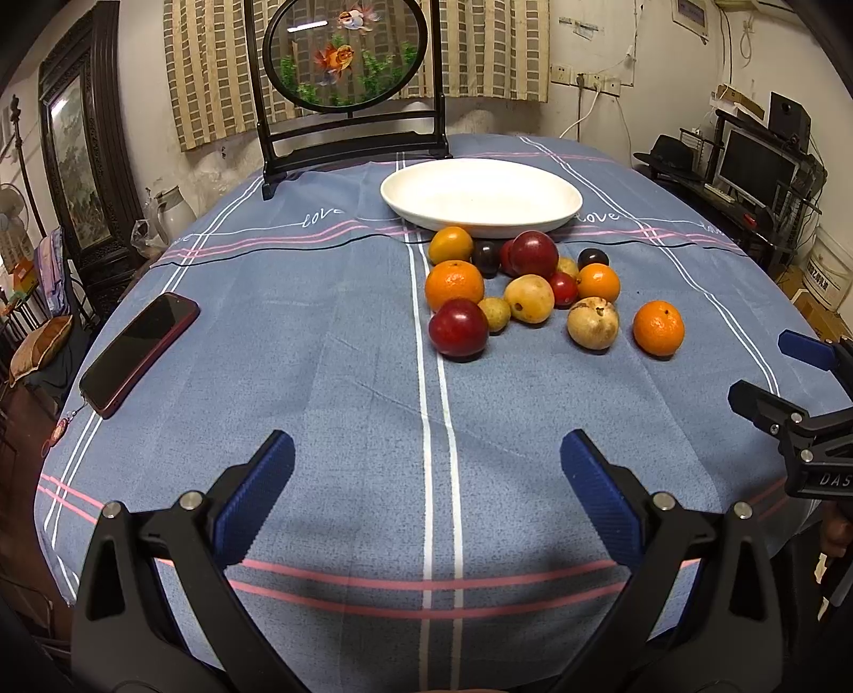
Prompt: With the gripper opened to 0.09 m, will the red plum fit between the fingers?
(A) No
(B) Yes
Response: (B)

Prompt: For the red plum and the framed goldfish screen, which is farther from the camera?
(A) the red plum
(B) the framed goldfish screen
Response: (B)

Prompt: what depth is the yellow-brown apple at
(A) 0.204 m
(B) 0.365 m
Response: (A)

Prompt: Seen from the camera, which is farther off, the empty white plate or the orange?
(A) the empty white plate
(B) the orange
Response: (A)

